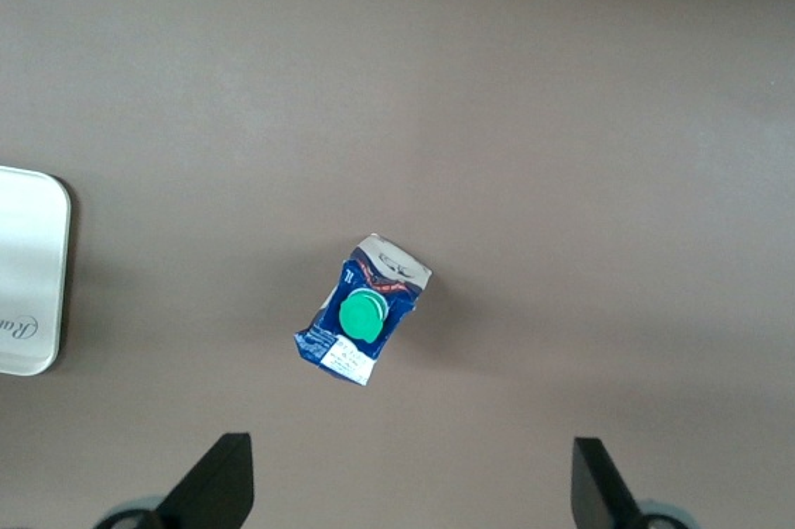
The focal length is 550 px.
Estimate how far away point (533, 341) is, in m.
0.578
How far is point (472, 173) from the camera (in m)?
0.558
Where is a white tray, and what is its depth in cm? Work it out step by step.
Pixel: (33, 197)
Edges: (35, 172), (35, 373)
Size in pixels = 373 - 172 = 201 px
Real size: about 21.7 cm
Depth = focal length * real size / size in pixels = 550 * 21.7 / 201 = 59.4 cm
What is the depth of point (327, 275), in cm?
57.3
